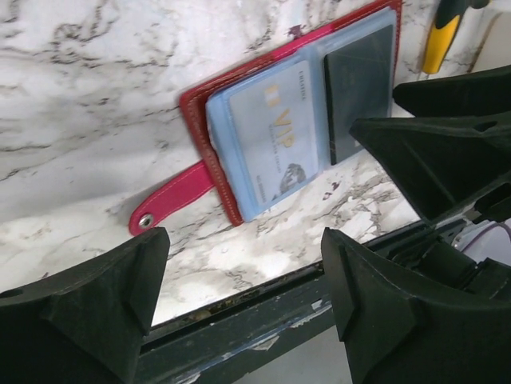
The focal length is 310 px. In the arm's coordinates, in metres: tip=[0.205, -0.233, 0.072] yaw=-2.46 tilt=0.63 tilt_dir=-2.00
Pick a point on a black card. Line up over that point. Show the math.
Black card: at (359, 72)
Spot straight below the gripper: (194, 181)
Offset right in the picture ≈ 0.112 m
Offset up in the picture ≈ 0.052 m
Picture right, in the arm's axes = (cos(yaw), sin(yaw)) = (cos(-2.46), sin(-2.46)) = (-0.777, -0.630)
Picture up, in the arm's axes = (-sin(yaw), cos(yaw)) = (0.630, -0.777)
Move = offset right × picture right + offset up × picture up = 0.112 × (-0.777, -0.630) + 0.052 × (0.630, -0.777) = (-0.054, -0.111) m
Goal = tip + move = (0.205, -0.233) + (-0.054, -0.111) = (0.151, -0.344) m
Distance to move = √((-0.054)² + (-0.111)²) = 0.123 m
Lined up to begin with (within 0.02 m)? 0.123 ≥ 0.02, so no
